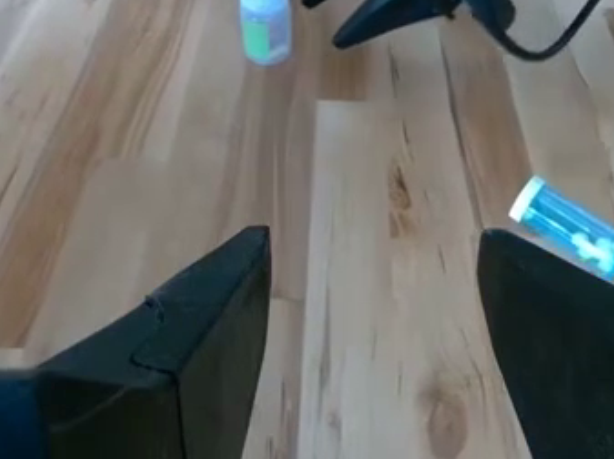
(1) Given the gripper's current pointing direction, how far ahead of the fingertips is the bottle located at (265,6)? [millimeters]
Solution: 286mm.
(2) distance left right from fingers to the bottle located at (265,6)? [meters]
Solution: Left 0.053m.
